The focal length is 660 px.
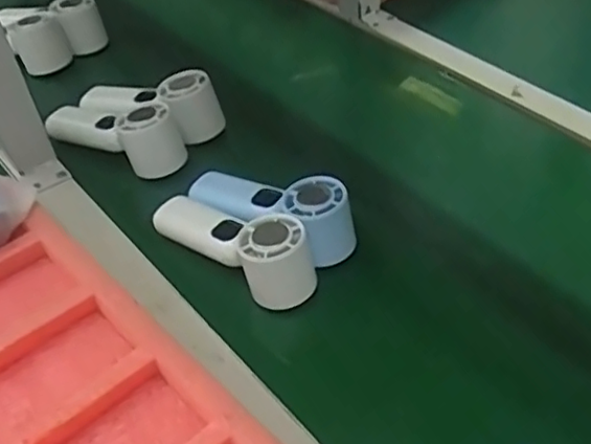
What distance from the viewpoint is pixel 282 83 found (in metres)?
1.116

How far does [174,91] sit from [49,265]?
0.214m

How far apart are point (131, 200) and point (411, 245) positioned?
10.83 inches

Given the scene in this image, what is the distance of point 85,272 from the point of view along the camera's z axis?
50.9 cm

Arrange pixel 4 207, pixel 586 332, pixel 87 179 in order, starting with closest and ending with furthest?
pixel 4 207 < pixel 586 332 < pixel 87 179

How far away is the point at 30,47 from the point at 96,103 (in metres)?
0.171

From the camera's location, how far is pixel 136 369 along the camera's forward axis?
0.447 m

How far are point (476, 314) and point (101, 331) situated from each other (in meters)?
0.336

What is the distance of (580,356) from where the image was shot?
1.967 feet

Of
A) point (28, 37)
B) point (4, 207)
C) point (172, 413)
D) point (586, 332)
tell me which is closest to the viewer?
point (172, 413)

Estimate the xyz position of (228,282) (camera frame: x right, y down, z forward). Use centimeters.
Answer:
(-5.6, 5.0, 55.5)

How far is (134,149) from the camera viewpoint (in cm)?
63.5

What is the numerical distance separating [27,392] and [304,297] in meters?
0.207

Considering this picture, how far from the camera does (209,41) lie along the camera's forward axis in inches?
47.90

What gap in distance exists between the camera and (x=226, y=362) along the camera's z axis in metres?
0.495

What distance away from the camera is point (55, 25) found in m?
0.779

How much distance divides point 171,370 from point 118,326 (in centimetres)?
6.0

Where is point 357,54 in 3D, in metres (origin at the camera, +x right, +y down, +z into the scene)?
(0.088, -0.236, 0.930)

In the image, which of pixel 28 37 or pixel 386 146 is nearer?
pixel 386 146

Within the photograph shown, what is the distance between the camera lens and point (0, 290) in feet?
1.711

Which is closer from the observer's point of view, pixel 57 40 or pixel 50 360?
pixel 50 360

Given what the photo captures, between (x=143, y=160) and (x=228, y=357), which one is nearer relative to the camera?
(x=228, y=357)

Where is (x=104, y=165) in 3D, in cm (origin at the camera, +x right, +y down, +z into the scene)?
(-19.1, -5.6, 67.3)
